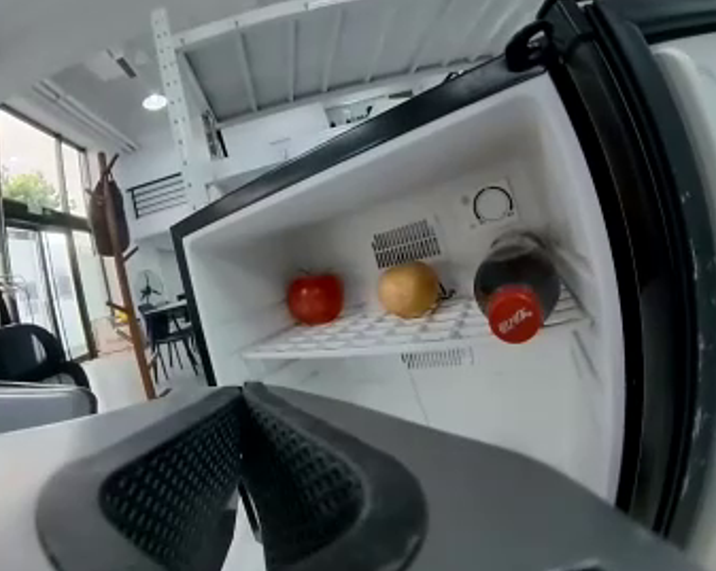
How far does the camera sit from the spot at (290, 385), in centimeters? 45.8 centimeters from the camera.
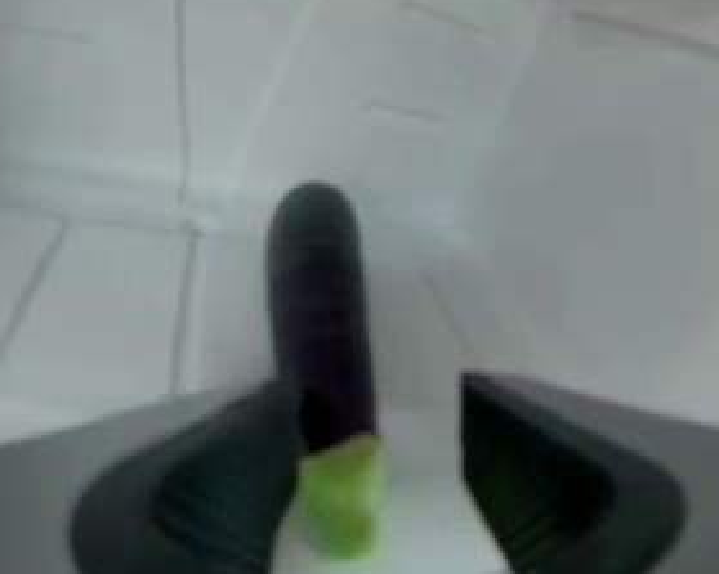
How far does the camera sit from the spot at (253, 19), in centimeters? 15.6 centimeters from the camera.
